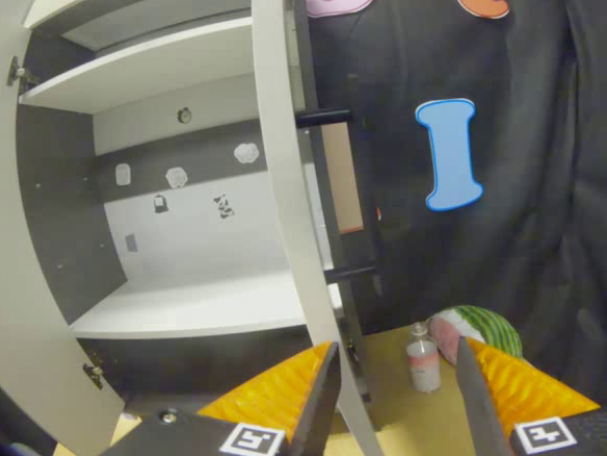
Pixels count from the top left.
how far away is the point at (447,447) from the camera in this shot
A rough figure will do. The point at (447,447) is at a depth of 48 centimetres.
Does the camera see the point at (483,78) at a greater distance than the point at (301,46)? yep
Is the camera closer to the point at (577,142) than to the point at (520,335)? yep
Compute the depth of the point at (453,72) in camera coordinates. A rough figure will do. The depth of the point at (453,72) is 60 centimetres.
I want to know how far the point at (239,101) is from the camera. A rough figure will do. The point at (239,101) appears at a camera distance of 56 centimetres.
